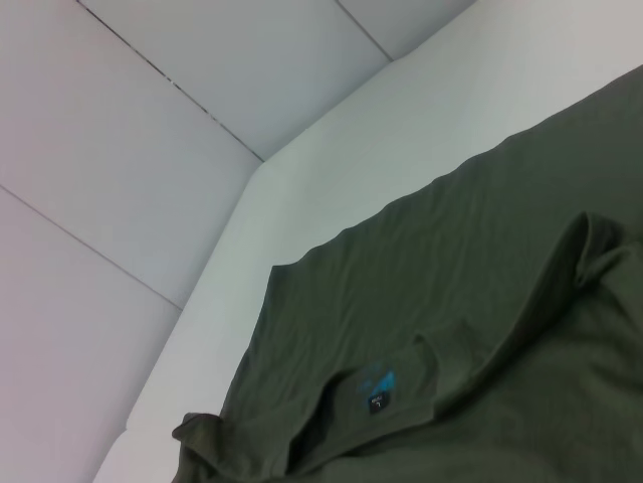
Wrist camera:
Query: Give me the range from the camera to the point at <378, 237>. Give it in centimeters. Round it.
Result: around 63 centimeters
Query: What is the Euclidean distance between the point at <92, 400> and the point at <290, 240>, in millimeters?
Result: around 377 millimeters
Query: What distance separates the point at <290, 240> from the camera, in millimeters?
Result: around 821 millimeters
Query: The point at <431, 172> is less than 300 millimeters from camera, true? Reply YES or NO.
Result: NO
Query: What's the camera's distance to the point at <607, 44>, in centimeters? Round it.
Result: around 54 centimeters
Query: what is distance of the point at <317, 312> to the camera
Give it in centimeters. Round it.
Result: around 63 centimeters
